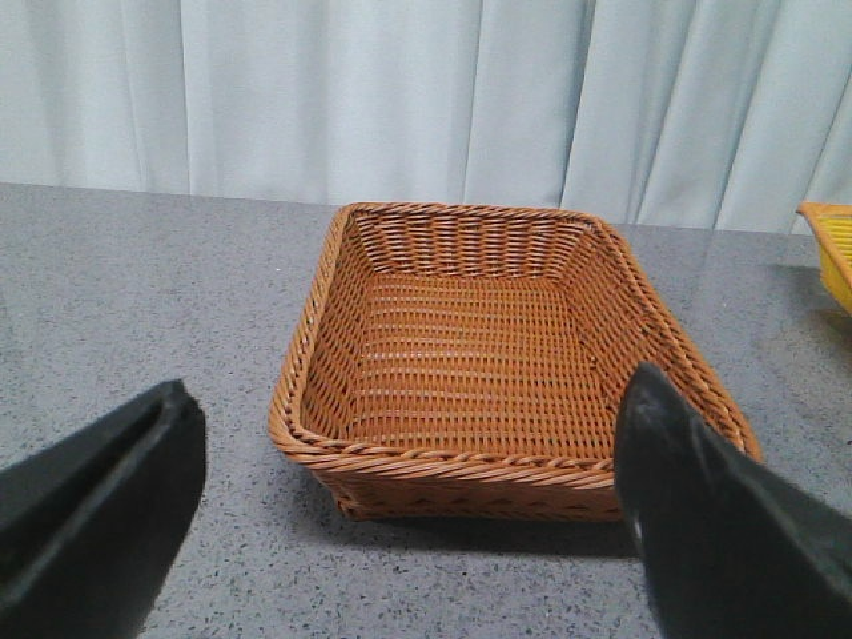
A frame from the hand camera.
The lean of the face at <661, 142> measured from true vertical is 4°.
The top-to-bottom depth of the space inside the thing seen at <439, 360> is 2.2 inches.
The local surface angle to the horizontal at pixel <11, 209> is 0°.
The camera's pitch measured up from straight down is 60°.
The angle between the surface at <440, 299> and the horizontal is 1°.
